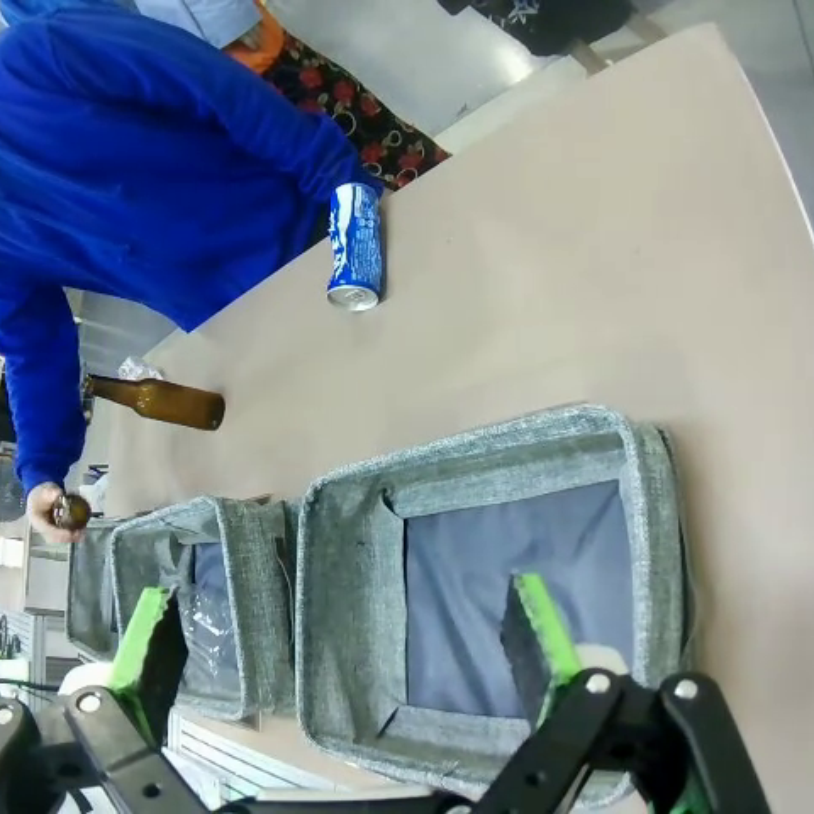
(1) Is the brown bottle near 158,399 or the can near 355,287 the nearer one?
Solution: can
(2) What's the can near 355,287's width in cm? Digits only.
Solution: 4.7
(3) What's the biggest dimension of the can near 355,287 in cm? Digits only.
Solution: 13.3
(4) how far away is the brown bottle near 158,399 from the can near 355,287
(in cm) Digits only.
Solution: 32.9
